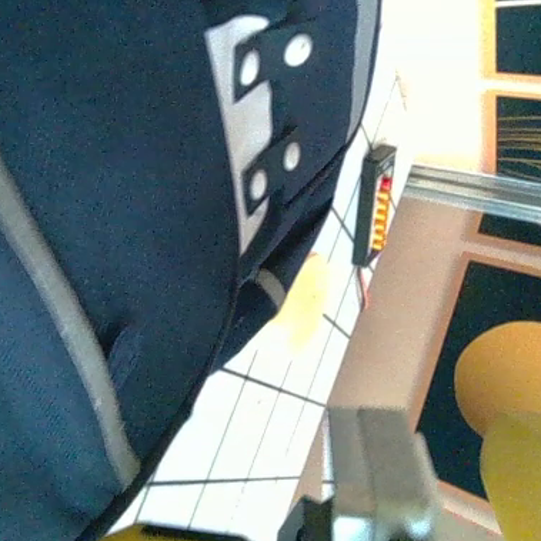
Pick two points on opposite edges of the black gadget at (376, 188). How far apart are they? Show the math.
Physical size ≈ 14.9 cm
Edge pixels: (368, 264), (381, 144)
Size in pixels = √((381 − 368)² + (264 − 144)²) = 121 px
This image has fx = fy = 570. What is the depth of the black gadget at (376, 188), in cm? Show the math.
Distance = focal length × physical size ÷ size in pixels = 570 × 14.9 ÷ 121 = 70.2 cm
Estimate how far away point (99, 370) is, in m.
0.17
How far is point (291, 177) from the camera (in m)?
0.32
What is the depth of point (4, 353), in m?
0.14
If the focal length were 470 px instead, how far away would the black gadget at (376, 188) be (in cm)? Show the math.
Distance = focal length × physical size ÷ size in pixels = 470 × 14.9 ÷ 121 = 57.9 cm
